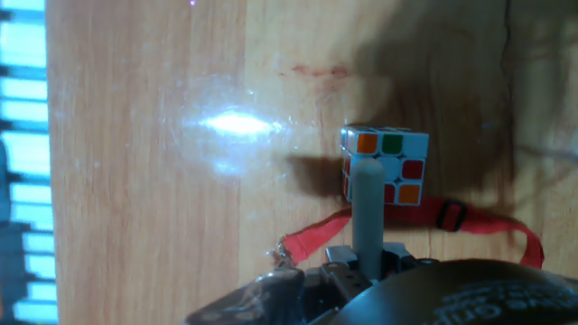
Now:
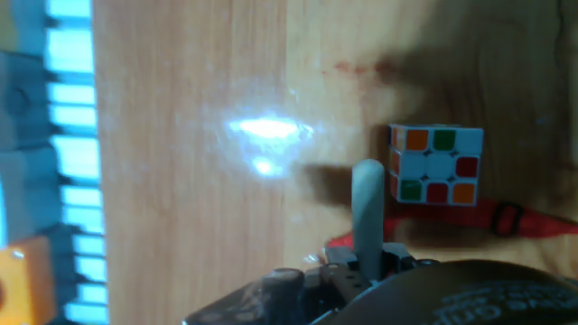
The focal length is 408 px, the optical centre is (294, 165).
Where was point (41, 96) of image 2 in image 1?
out of view
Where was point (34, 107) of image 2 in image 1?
out of view
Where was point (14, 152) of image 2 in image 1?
out of view
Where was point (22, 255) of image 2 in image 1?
out of view
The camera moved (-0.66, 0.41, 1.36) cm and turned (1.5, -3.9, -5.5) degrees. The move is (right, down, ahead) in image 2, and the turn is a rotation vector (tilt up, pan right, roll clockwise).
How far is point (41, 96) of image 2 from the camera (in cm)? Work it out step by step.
In image 1: out of view, so can't triangulate
Estimated depth ~ 35.3 cm
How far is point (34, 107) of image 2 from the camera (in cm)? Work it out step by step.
In image 1: out of view, so can't triangulate
Estimated depth ~ 34.7 cm
